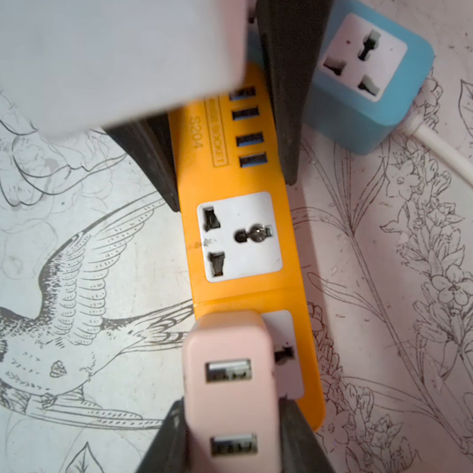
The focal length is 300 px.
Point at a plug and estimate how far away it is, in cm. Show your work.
Position in the image: (228, 347)
Endpoints: (184, 403), (277, 397)
Apparent size = √((277 - 184)² + (403 - 397)²) = 93 px
Actual size ≈ 2.6 cm
Depth = focal length · actual size / apparent size = 300 · 2.6 / 93 = 8.4 cm
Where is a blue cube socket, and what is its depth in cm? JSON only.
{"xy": [375, 59], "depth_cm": 14.6}
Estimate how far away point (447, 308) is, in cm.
16.2
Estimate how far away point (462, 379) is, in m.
0.158
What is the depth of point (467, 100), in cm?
17.6
